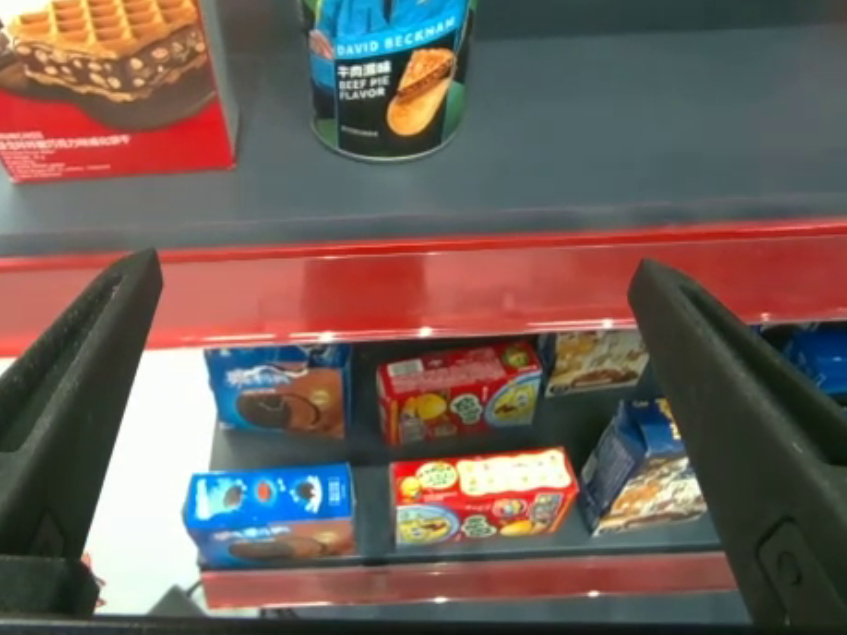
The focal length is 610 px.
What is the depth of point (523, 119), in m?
0.264
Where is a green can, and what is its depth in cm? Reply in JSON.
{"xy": [392, 63], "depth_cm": 21.7}
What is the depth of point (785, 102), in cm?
26.8
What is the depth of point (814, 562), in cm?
7.5
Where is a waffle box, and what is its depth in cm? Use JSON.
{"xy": [89, 72], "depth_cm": 21.2}
